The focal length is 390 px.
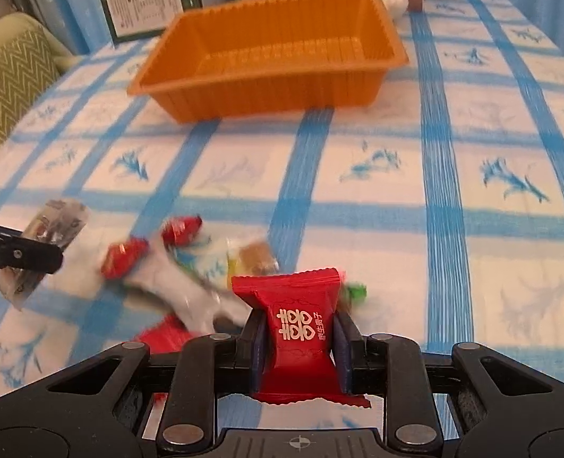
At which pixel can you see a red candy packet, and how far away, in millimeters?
(295, 330), 124 millimeters

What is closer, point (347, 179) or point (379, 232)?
point (379, 232)

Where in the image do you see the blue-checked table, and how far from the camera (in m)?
(513, 176), 0.290 m

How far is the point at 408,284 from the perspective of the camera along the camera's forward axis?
0.799ft

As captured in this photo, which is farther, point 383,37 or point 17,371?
point 383,37

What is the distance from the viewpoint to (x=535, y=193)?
273mm

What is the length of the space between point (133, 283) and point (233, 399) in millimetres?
111

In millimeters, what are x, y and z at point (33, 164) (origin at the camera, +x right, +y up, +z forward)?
(-311, 79, 421)

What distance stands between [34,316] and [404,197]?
0.309 meters

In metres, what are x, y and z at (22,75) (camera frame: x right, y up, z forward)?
(-0.860, 0.500, 1.029)

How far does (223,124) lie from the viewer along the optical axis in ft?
1.305

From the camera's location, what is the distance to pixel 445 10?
54.9cm

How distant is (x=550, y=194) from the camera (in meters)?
0.270

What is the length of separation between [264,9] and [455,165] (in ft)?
1.078

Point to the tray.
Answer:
(268,60)

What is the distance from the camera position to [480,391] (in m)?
0.065

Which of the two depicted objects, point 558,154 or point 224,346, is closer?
point 224,346

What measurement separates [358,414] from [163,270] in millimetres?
154

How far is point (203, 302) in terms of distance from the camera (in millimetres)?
232

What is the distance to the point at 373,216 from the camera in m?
0.287
